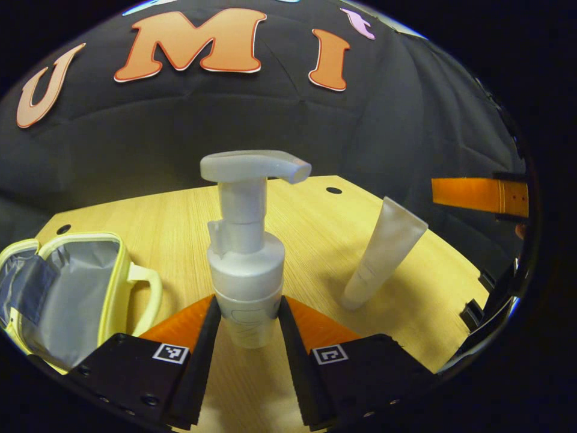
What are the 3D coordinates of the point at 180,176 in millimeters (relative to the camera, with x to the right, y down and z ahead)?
(-323, -143, 504)

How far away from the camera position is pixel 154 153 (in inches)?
16.17

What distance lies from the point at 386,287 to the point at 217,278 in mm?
306

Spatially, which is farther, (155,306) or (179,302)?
(179,302)

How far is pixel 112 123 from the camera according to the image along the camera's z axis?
27.6 cm

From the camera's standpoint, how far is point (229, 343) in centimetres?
17.8

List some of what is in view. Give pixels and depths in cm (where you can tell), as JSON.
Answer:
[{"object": "yellow case", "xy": [58, 289]}, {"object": "white tube", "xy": [383, 252], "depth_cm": 19.2}, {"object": "white pump bottle", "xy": [246, 258], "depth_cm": 9.8}, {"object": "table", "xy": [316, 222], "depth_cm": 45.6}]

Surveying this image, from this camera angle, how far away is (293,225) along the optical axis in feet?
1.42

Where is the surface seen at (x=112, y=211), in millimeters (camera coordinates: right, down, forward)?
(-501, -22, 381)

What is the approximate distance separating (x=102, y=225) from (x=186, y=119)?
392mm

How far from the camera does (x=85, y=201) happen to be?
1.176 feet

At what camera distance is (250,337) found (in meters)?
0.13

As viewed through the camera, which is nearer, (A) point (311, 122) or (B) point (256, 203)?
(B) point (256, 203)

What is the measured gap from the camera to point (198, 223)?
0.40m

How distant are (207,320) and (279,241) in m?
0.07

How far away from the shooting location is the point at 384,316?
0.771 feet

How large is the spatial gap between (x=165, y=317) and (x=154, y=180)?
466 millimetres

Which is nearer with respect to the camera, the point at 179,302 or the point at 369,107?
the point at 179,302
